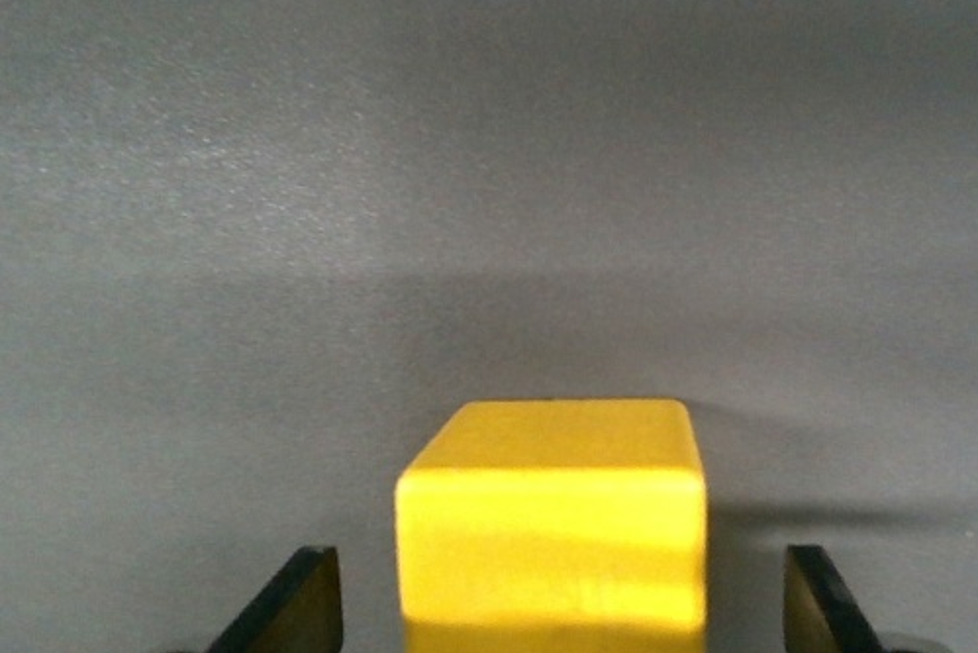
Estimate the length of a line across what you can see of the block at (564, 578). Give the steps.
Actual span ≈ 4.8 cm
Opposite edges: (398, 578), (706, 578)
Span in pixels = 706 − 398 = 308 px
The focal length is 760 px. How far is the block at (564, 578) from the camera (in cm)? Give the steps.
Depth = focal length × actual span ÷ span in pixels = 760 × 4.8 ÷ 308 = 11.8 cm
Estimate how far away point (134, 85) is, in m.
0.159
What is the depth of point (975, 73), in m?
0.153
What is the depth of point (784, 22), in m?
0.153
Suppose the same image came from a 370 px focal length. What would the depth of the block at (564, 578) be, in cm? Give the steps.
Depth = focal length × actual span ÷ span in pixels = 370 × 4.8 ÷ 308 = 5.8 cm
